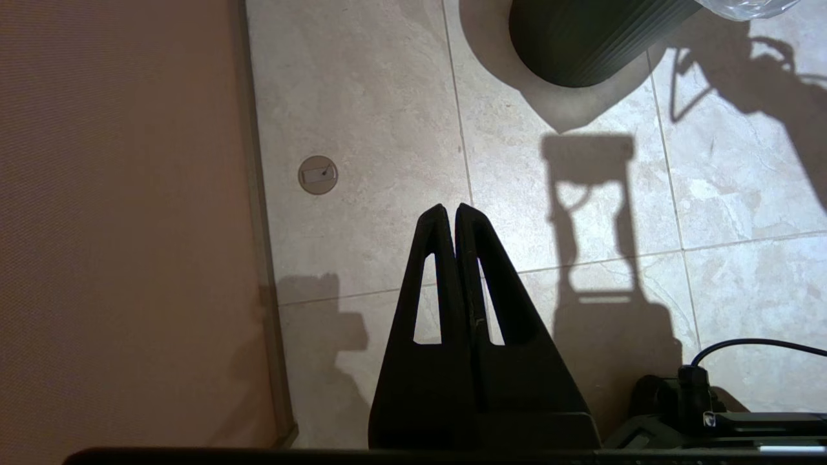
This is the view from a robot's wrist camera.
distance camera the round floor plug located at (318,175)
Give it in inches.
24.8 in.
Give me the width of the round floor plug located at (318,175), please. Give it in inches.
2.3 in.
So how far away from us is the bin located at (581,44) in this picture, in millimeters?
521 mm.
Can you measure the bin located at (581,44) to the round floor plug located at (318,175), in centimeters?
39.3 cm.
